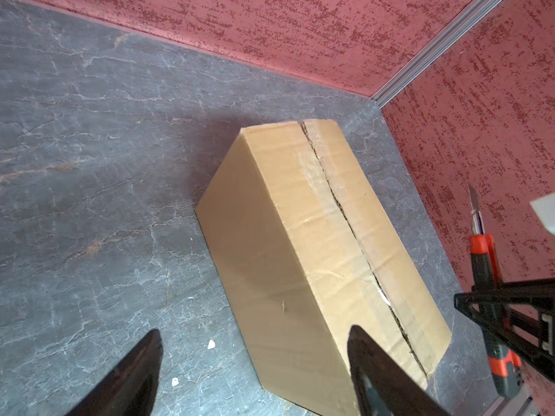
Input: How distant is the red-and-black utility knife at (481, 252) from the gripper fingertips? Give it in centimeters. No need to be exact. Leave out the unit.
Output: 27
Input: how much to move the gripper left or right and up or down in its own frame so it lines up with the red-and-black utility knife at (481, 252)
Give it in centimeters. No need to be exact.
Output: 23 to the right, 6 down
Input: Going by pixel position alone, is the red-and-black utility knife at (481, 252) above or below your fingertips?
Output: above
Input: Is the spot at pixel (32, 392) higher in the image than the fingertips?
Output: no
